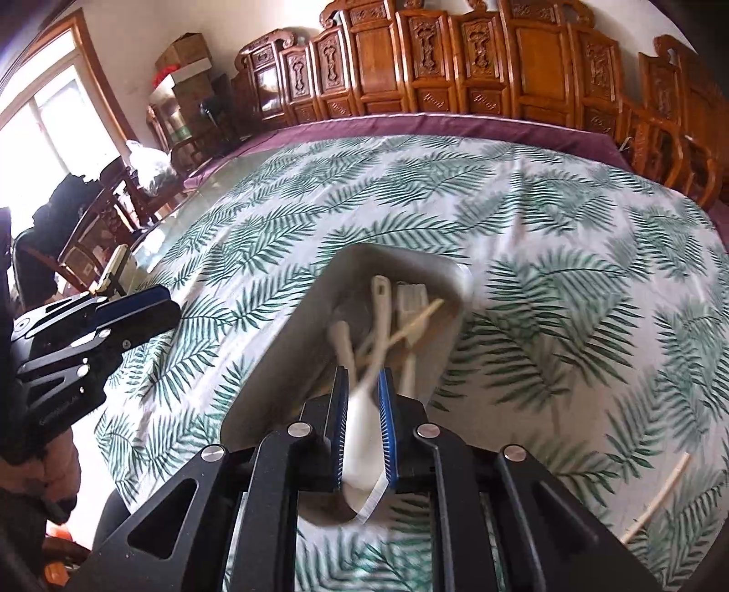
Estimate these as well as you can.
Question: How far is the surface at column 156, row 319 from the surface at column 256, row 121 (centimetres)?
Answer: about 181.4 centimetres

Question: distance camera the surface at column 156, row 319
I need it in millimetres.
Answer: about 124 millimetres

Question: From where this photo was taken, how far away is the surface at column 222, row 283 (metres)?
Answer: about 0.360 metres

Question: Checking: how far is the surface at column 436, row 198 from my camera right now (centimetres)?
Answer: about 35.3 centimetres

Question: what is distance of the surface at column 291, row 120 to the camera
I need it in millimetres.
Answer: about 1285 millimetres

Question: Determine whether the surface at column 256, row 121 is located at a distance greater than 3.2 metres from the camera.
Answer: nope

